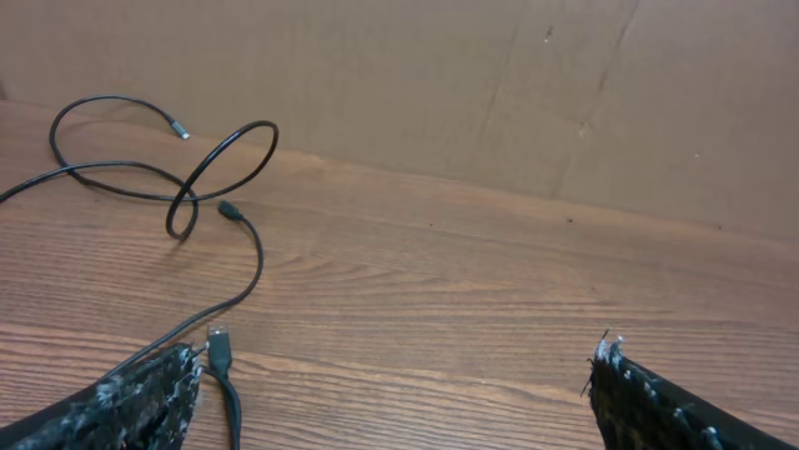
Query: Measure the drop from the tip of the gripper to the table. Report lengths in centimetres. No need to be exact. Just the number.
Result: 17
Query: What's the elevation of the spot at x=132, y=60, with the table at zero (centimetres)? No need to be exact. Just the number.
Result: 9
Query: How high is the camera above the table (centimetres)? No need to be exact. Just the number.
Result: 25
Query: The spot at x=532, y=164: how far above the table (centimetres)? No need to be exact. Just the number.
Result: 5
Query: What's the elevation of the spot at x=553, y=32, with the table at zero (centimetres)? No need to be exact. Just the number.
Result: 23
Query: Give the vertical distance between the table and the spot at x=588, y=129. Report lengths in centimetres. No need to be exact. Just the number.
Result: 11
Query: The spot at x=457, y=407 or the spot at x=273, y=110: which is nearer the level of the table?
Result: spot at x=457, y=407
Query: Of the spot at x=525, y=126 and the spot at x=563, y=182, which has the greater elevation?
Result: spot at x=525, y=126
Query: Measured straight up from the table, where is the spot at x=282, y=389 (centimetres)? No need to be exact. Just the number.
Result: 0
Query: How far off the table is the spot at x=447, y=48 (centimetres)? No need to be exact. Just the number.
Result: 18
